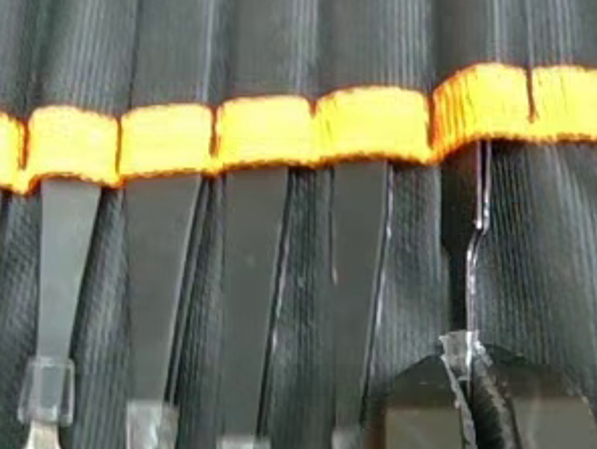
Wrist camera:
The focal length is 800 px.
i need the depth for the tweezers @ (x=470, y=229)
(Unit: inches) Approximately 4.1 in.
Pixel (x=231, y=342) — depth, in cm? Approximately 10.2 cm.
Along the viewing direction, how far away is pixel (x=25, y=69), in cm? Approximately 12.2 cm.
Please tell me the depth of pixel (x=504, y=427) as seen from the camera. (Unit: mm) Approximately 73 mm.
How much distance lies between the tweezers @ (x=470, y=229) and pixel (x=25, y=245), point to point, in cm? Approximately 5.9 cm.
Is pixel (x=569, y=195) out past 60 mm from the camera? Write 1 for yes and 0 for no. 1
